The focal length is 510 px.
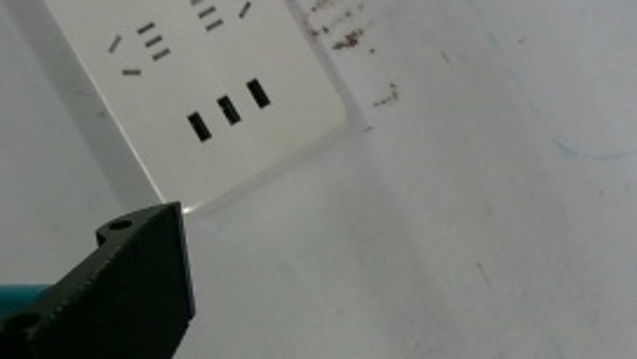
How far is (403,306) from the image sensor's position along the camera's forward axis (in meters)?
0.238

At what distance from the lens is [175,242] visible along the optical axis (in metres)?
0.099

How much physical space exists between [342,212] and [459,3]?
117 mm

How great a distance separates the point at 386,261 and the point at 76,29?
0.167 m

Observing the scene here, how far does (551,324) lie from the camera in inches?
9.21

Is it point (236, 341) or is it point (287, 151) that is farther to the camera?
point (236, 341)

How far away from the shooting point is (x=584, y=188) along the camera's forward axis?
0.236 metres

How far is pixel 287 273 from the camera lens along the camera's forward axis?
24.1 cm

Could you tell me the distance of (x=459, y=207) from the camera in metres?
0.239

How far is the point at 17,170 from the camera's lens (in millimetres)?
250

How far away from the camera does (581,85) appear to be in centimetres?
23.9

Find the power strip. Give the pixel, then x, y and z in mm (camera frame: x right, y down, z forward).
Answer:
[170,38], at (-61, -58, 220)

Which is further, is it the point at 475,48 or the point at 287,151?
the point at 475,48

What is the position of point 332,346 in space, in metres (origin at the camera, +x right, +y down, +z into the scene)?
(0.007, 0.078, 0.238)

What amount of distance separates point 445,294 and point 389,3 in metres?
0.143

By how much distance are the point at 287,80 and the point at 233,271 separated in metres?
0.092

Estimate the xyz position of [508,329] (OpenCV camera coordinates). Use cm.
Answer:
(9.1, 7.2, 23.5)
